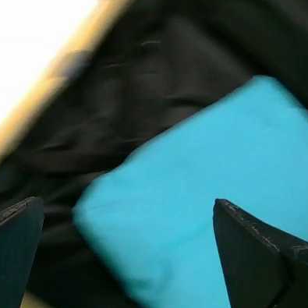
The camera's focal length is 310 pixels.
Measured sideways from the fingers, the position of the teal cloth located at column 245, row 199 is 5.0 inches to the right.
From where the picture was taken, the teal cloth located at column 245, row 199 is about 13.8 inches away.
